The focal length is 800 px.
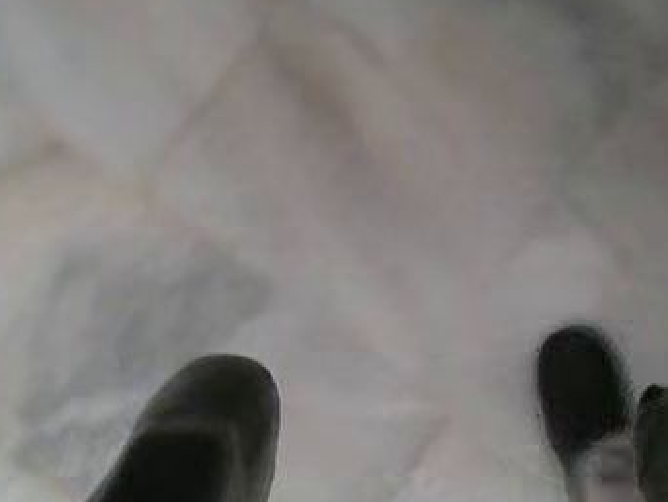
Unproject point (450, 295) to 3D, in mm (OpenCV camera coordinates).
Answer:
(96, 37, 652)

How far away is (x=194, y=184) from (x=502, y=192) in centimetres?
25.9

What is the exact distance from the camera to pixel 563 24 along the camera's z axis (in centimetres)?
65.3

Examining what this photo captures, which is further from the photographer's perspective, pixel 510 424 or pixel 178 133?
pixel 178 133

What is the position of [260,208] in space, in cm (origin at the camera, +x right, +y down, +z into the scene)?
(-6.0, -3.5, 67.9)

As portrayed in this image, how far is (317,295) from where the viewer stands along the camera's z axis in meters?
0.667

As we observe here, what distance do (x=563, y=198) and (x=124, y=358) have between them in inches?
15.50

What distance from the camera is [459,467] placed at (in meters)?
0.640

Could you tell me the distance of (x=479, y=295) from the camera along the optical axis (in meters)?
0.648

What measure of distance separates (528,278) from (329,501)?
0.249m

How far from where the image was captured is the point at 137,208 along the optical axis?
0.695 m

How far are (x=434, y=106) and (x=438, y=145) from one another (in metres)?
0.032

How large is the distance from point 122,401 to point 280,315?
15.7cm

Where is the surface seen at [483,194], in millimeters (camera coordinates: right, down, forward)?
(123, -46, 653)

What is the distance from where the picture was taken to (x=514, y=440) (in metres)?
0.636

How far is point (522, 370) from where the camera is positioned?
2.097 ft

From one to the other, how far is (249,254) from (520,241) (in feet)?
0.743

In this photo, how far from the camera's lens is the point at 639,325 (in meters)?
0.630

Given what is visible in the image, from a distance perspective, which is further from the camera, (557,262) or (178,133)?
(178,133)

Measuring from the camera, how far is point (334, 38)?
2.228ft
